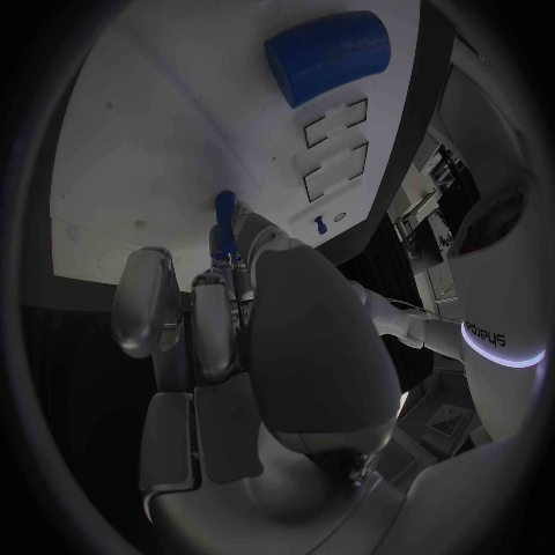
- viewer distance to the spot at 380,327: 429 millimeters.
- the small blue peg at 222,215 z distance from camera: 111 millimeters.
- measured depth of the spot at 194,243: 157 millimeters.
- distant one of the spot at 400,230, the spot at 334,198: The spot at 400,230.
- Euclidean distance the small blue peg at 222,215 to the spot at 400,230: 1712 millimeters.
